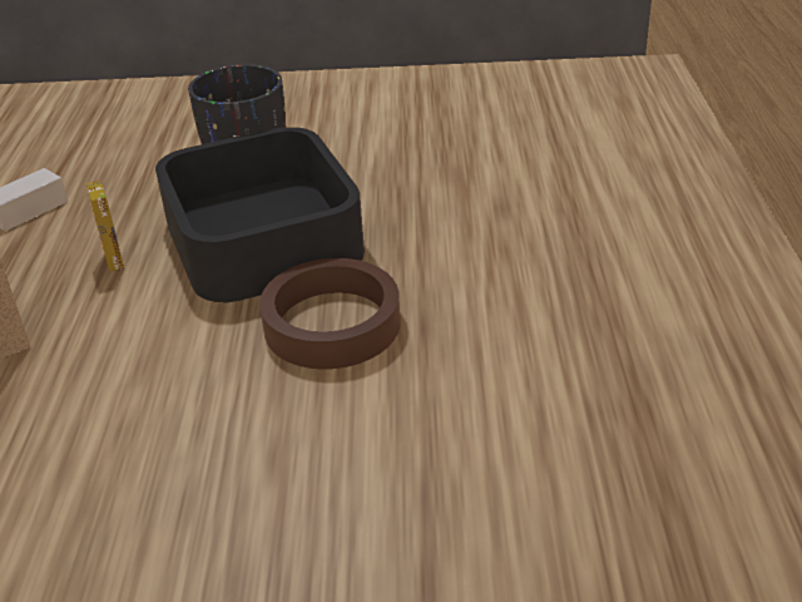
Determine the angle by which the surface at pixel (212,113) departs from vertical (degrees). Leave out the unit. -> 1
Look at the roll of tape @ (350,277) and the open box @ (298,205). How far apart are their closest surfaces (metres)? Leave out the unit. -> 0.008
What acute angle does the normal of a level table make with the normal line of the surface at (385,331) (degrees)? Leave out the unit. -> 90
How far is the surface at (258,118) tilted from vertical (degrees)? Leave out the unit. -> 1
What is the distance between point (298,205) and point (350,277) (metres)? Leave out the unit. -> 0.127
